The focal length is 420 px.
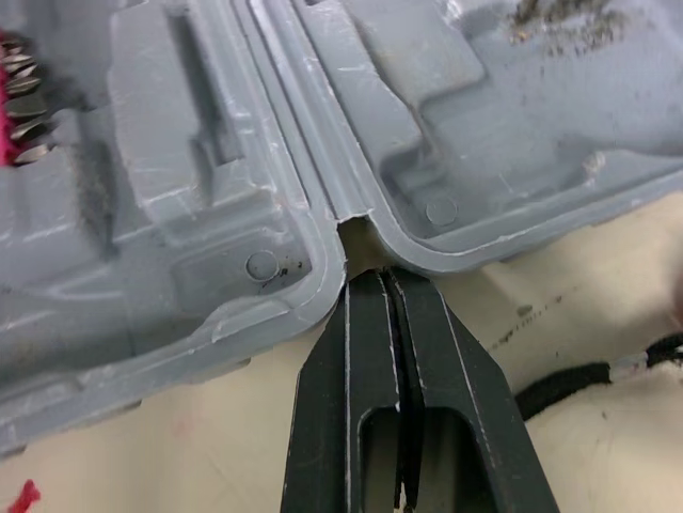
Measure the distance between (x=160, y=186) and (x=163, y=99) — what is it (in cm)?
2.6

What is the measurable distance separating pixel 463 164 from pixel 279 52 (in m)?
0.06

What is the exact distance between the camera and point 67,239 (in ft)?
0.33

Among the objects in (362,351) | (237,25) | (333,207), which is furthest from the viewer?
(237,25)

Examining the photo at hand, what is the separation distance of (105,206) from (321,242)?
62 mm

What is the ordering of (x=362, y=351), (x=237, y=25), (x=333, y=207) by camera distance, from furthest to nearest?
(x=237, y=25), (x=333, y=207), (x=362, y=351)

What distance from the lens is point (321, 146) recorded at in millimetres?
96

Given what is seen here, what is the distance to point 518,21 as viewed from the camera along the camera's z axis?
12.5 centimetres

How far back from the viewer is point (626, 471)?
100mm

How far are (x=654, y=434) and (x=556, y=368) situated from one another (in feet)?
0.09

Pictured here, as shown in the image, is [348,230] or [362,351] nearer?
[362,351]

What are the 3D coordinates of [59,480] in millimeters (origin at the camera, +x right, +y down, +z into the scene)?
(-67, 52, 98)

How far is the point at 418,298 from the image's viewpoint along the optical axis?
0.256 ft

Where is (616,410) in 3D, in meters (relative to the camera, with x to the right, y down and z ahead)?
(0.069, 0.038, 0.105)

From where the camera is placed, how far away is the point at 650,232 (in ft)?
0.37

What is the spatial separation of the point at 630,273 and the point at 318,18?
10.8cm

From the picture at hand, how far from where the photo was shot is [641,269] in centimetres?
11.2

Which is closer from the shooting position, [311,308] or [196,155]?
[311,308]

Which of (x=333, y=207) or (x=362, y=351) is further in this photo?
(x=333, y=207)

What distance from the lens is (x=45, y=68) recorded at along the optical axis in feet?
0.42

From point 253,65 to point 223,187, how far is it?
0.106 feet

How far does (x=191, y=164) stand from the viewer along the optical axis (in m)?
0.10

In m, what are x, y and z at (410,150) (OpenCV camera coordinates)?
(0.016, -0.027, 0.103)
